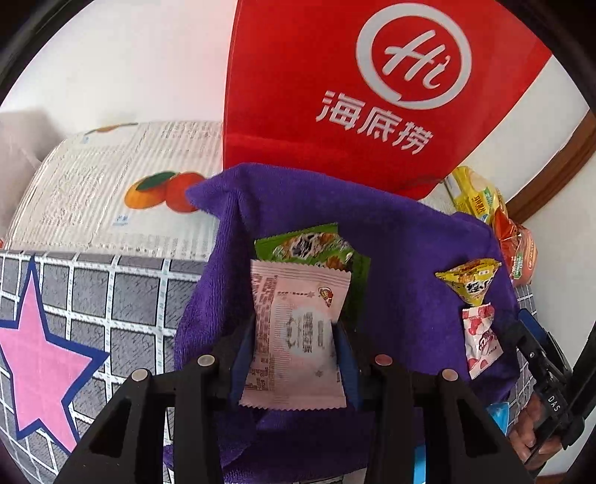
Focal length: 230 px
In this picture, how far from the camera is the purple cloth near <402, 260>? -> 197 mm.
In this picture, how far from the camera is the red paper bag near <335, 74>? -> 107 mm.
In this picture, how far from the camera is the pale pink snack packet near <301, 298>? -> 119 mm.
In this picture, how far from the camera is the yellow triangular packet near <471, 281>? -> 174 mm.
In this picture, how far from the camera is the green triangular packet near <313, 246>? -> 154 mm.
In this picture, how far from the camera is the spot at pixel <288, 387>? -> 100 mm.
